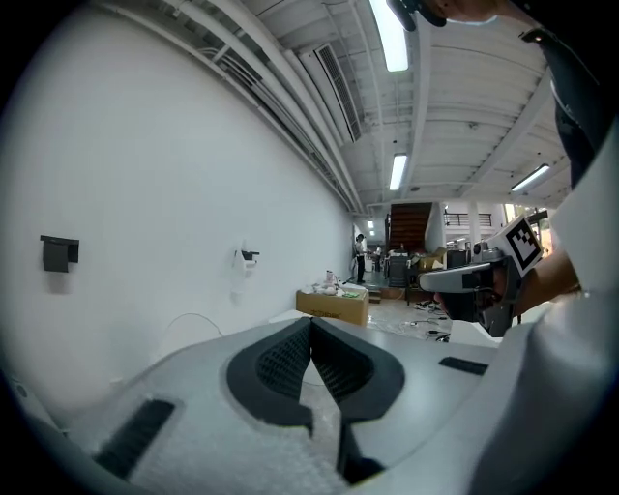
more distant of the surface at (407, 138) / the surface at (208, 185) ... The surface at (407, 138).
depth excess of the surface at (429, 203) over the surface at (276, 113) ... 234 cm.
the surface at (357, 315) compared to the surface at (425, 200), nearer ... The surface at (357, 315).
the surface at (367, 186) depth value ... 352 cm.
